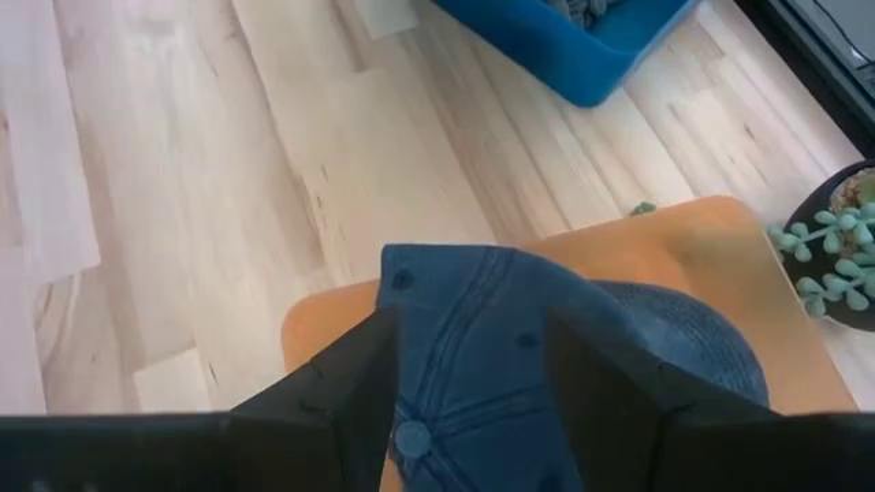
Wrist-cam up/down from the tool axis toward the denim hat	down
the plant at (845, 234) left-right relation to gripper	right
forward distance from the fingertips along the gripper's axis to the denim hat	2.9 inches
